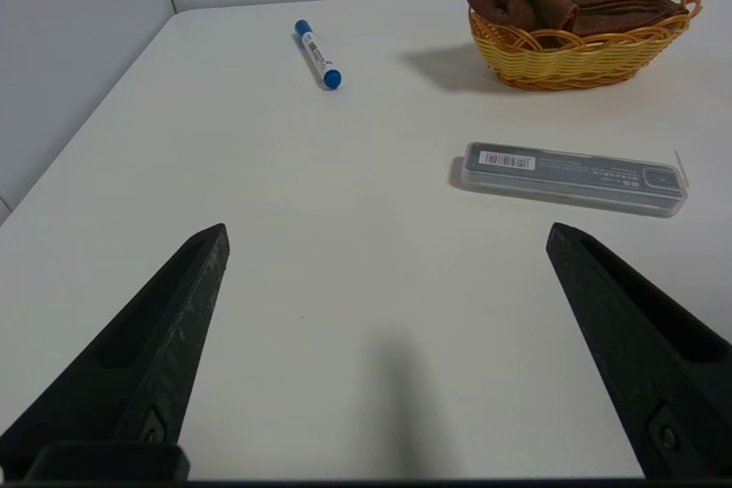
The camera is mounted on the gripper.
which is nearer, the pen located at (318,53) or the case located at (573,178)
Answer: The case
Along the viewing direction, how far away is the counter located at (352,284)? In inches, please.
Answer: 9.5 in
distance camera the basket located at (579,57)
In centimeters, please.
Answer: 33.3 cm
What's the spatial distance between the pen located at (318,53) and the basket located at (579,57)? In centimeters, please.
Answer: 22.5 cm
